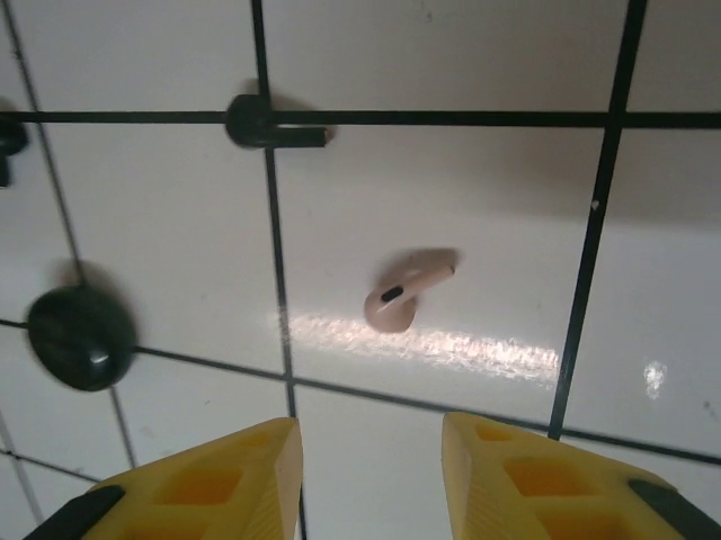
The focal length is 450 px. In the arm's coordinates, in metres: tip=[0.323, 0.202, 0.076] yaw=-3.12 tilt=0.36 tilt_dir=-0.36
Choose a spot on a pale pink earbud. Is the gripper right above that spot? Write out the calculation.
Pale pink earbud: pixel (389, 308)
Spot straight below the gripper: (429, 317)
Offset right in the image ≈ -0.011 m
Offset up in the image ≈ 0.006 m
Image right, in the arm's axes = (cos(yaw), sin(yaw)) = (cos(-3.12), sin(-3.12)) = (-1.000, -0.022)
Image up, in the arm's axes = (-sin(yaw), cos(yaw)) = (0.022, -1.000)
Move = offset right * image right + offset up * image up = -0.011 * (-1.000, -0.022) + 0.006 * (0.022, -1.000) = (0.011, -0.006) m
Target = tip + move = (0.323, 0.202) + (0.011, -0.006) = (0.334, 0.196) m
Distance to move = sqrt(0.011^2 + (-0.006)^2) = 0.013 m
Lined up (within 0.02 m)? 0.013 < 0.02, so yes
